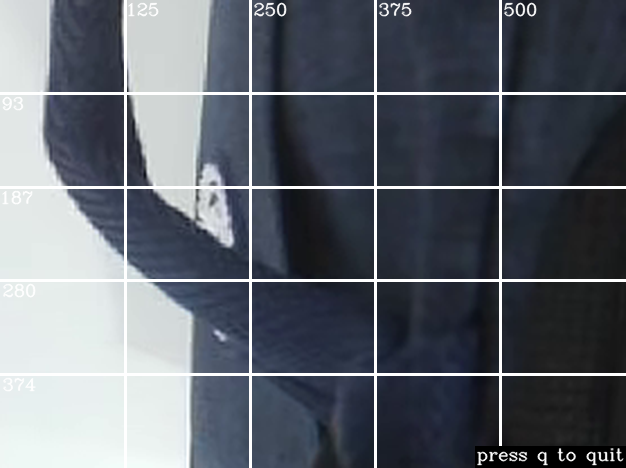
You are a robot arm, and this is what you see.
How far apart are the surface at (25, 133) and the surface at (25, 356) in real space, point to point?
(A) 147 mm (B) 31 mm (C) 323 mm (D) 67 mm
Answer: (D) 67 mm
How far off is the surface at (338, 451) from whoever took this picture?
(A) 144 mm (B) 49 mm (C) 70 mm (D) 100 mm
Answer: (D) 100 mm
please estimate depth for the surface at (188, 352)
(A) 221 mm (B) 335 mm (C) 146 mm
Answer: (B) 335 mm
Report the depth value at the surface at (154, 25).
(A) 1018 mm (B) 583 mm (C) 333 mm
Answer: (C) 333 mm
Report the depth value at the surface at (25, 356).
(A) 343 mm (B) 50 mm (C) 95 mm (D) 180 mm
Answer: (A) 343 mm
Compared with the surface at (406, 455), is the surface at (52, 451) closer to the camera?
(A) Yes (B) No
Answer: (B) No
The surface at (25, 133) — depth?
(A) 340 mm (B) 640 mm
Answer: (A) 340 mm
